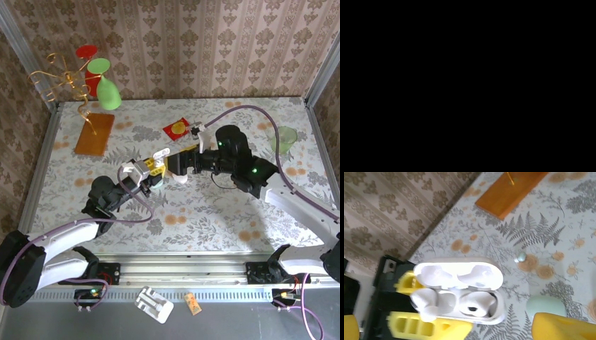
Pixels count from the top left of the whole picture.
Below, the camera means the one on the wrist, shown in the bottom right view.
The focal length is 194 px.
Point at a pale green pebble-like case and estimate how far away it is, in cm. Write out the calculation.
Location: (545, 307)
Edge pixels: (526, 309), (563, 304)
Apparent size = √((563 − 526)² + (309 − 304)²) = 37 px
True size ≈ 5.7 cm
Depth = focal length × true size / apparent size = 194 × 5.7 / 37 = 29.9 cm
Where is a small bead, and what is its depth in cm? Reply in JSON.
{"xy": [521, 257], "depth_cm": 40.2}
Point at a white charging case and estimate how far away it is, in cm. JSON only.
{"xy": [457, 289], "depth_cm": 13.2}
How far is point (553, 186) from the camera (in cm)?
46.1
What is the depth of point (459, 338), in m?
0.142
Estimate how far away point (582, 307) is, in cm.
30.2
